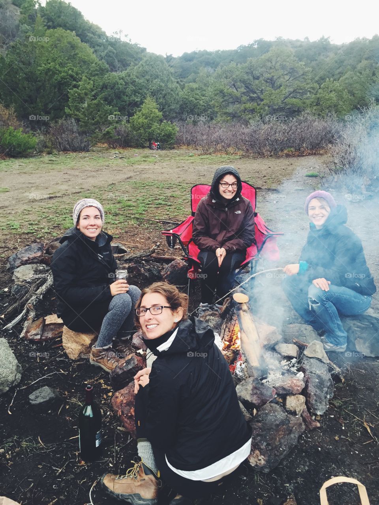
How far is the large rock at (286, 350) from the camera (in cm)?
262.9
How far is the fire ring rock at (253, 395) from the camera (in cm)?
218.0
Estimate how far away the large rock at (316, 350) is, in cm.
251.8
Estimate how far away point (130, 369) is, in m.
2.43
